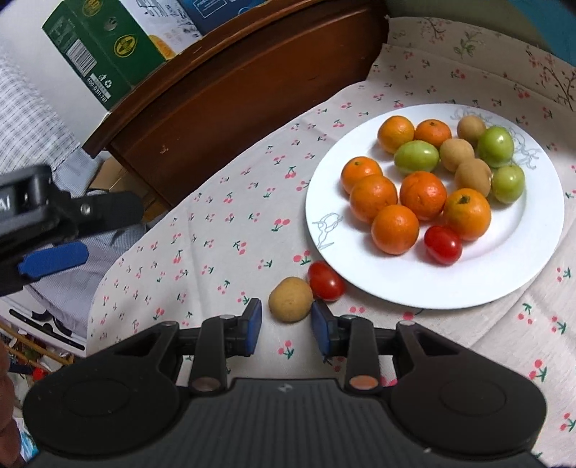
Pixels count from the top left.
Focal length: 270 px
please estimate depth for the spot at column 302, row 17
25.3 cm
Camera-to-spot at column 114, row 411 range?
4.0 cm
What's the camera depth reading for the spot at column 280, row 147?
30.9 cm
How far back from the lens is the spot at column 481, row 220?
12.2 cm
